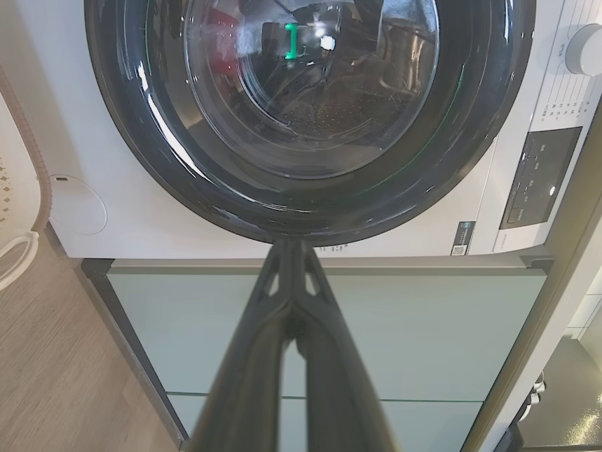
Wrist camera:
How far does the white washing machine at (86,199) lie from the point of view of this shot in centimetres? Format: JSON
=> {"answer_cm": 53.7}
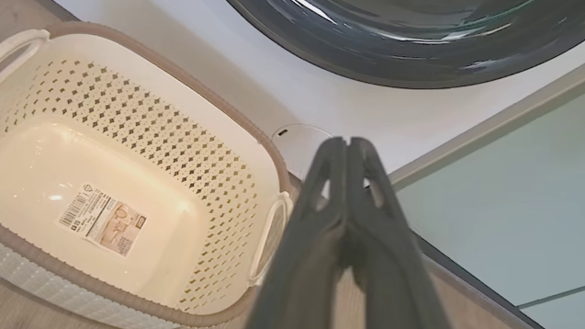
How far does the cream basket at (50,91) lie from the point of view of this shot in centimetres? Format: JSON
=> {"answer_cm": 51.3}
